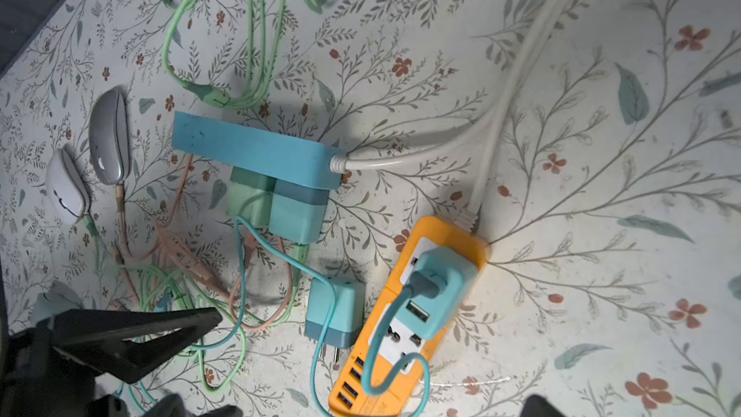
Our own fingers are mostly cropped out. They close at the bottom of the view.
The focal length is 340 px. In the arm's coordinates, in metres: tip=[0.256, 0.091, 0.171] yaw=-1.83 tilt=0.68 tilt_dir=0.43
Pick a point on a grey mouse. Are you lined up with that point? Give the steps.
Grey mouse: pixel (110, 137)
Where the gripper would land if lowered straight down: (437, 336)
Gap right in the picture ≈ -0.399 m
Gap up in the picture ≈ 0.159 m
Picture right, in the arm's axes = (cos(yaw), sin(yaw)) = (cos(-1.83), sin(-1.83)) = (-0.256, -0.967)
Picture up, in the arm's axes = (-sin(yaw), cos(yaw)) = (0.967, -0.256)
Move = gap right × picture right + gap up × picture up = -0.399 × (-0.256, -0.967) + 0.159 × (0.967, -0.256) = (0.256, 0.345) m
New position = tip + move = (0.256, 0.091) + (0.256, 0.345) = (0.512, 0.436) m
Distance to move = √(0.256² + 0.345²) = 0.430 m
Lined up (within 0.02 m)? 0.430 ≥ 0.02, so no
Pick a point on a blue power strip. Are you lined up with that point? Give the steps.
Blue power strip: pixel (254, 148)
Where the gripper would land if lowered straight down: (437, 336)
Gap right in the picture ≈ -0.144 m
Gap up in the picture ≈ 0.113 m
Picture right, in the arm's axes = (cos(yaw), sin(yaw)) = (cos(-1.83), sin(-1.83)) = (-0.256, -0.967)
Picture up, in the arm's axes = (-sin(yaw), cos(yaw)) = (0.967, -0.256)
Move = gap right × picture right + gap up × picture up = -0.144 × (-0.256, -0.967) + 0.113 × (0.967, -0.256) = (0.146, 0.110) m
New position = tip + move = (0.256, 0.091) + (0.146, 0.110) = (0.402, 0.201) m
Distance to move = √(0.146² + 0.110²) = 0.183 m
Lined up (within 0.02 m)? 0.183 ≥ 0.02, so no
